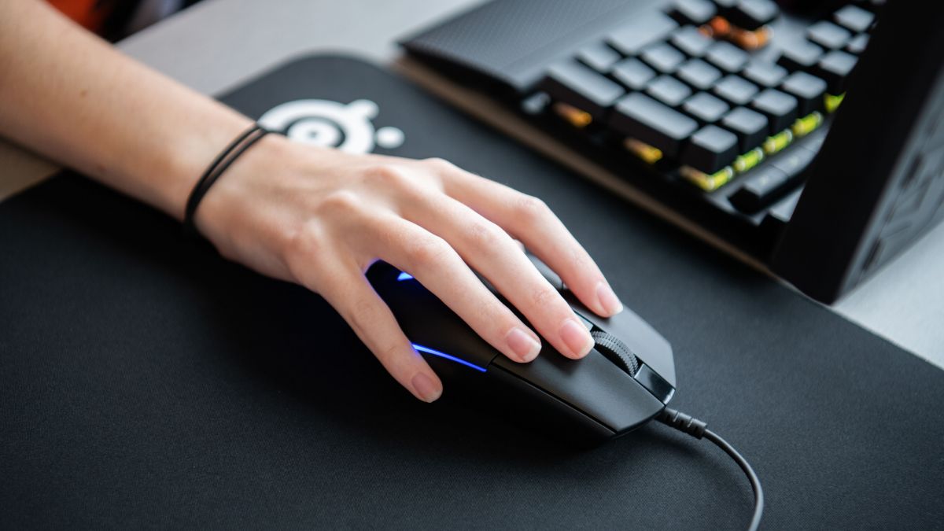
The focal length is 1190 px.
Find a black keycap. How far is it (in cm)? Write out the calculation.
Position in the image: (651, 123)
Edges: (613, 108), (688, 136)
Size in pixels = sqrt((688 - 613)**2 + (136 - 108)**2) = 80 px
Real size ~ 3.2 cm
Depth = focal length * real size / size in pixels = 1190 * 3.2 / 80 = 47.6 cm
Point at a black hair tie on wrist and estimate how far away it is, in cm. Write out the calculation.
Position in the image: (219, 170)
Edges: (183, 226), (256, 123)
Size in pixels = sqrt((256 - 183)**2 + (226 - 123)**2) = 126 px
Real size ~ 5.2 cm
Depth = focal length * real size / size in pixels = 1190 * 5.2 / 126 = 49.1 cm
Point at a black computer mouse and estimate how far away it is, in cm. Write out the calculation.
Position in the image: (548, 377)
Edges: (370, 281), (667, 400)
Size in pixels = sqrt((667 - 370)**2 + (400 - 281)**2) = 320 px
Real size ~ 10.9 cm
Depth = focal length * real size / size in pixels = 1190 * 10.9 / 320 = 40.5 cm
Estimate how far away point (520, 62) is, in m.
0.535
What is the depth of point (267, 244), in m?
0.460
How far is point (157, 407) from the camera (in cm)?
41.7
